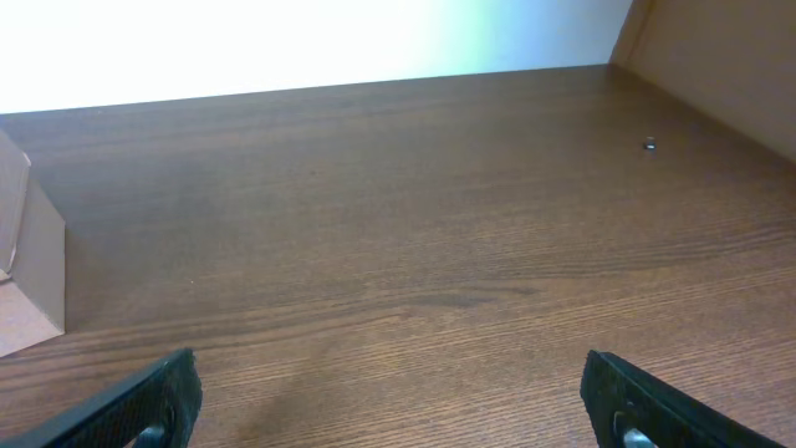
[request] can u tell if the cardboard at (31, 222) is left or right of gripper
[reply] left
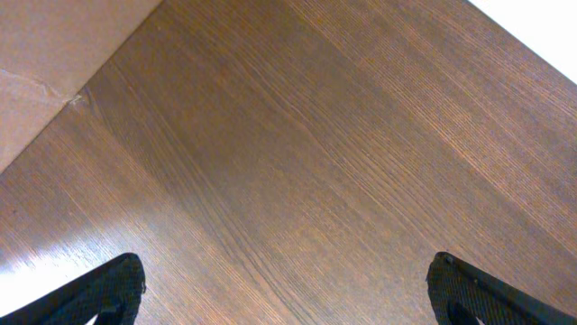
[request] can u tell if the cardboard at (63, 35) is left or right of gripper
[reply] left
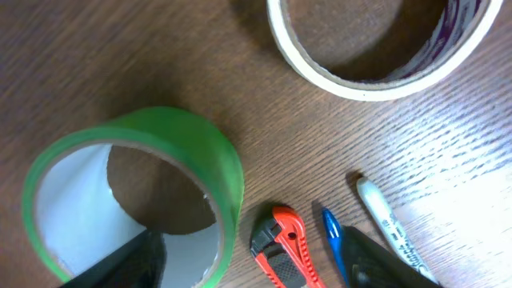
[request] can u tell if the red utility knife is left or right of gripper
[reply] right
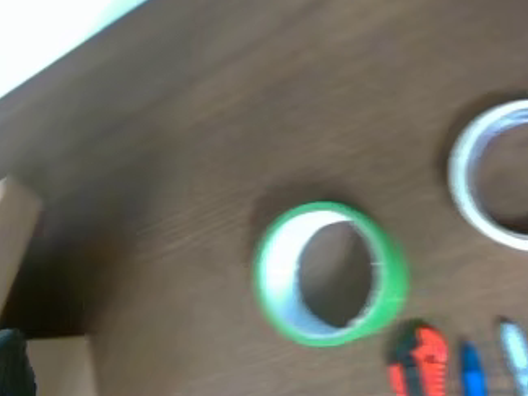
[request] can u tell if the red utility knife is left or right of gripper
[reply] right
